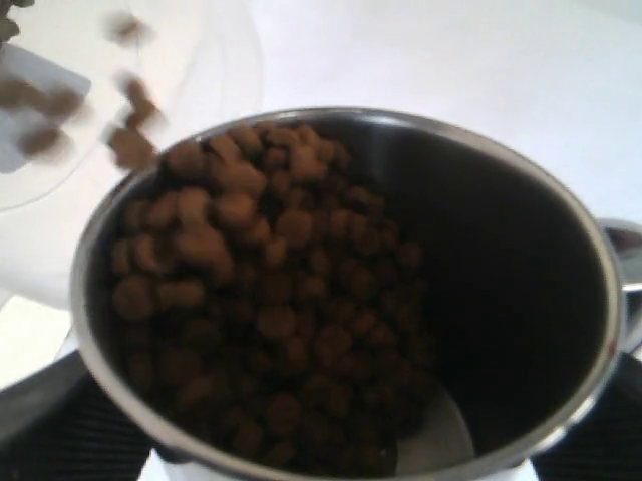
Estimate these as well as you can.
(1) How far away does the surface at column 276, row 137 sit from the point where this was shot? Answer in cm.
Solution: approximately 10.9 centimetres
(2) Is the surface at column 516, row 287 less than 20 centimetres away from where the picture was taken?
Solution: yep
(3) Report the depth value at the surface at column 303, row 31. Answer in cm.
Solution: approximately 34.7 centimetres
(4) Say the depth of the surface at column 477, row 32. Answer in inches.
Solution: approximately 12.2 inches
